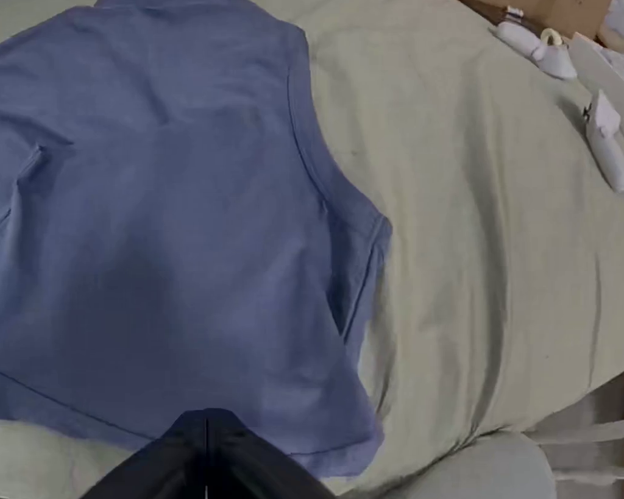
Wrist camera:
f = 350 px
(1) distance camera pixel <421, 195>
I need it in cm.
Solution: 22.0 cm
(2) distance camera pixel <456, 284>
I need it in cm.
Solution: 19.2 cm
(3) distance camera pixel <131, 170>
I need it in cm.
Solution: 18.6 cm
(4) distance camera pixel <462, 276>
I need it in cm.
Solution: 19.4 cm
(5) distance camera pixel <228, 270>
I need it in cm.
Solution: 16.7 cm
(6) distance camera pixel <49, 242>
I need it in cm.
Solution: 15.2 cm
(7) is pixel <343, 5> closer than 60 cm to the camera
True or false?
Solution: true
